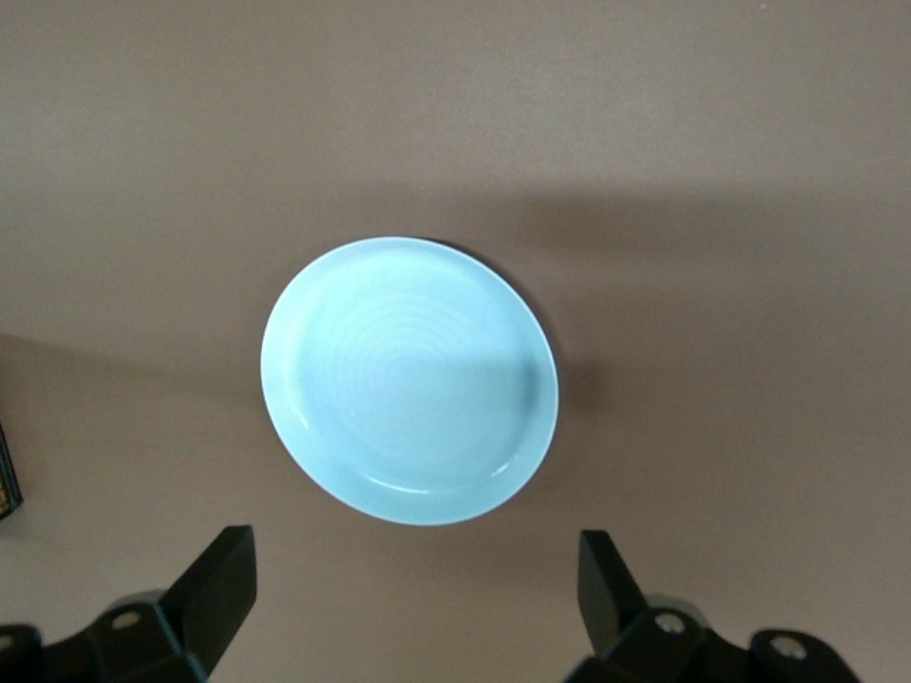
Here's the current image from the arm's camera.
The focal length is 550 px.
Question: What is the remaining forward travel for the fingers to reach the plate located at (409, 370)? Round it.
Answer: Approx. 7 inches

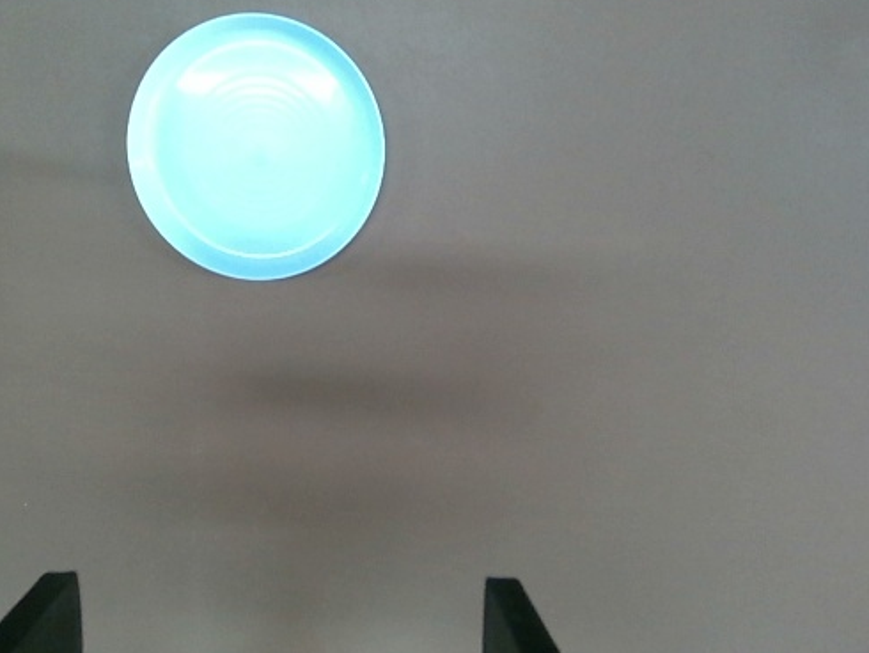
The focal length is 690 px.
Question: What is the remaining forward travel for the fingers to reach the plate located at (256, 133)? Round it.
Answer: Approx. 14 inches

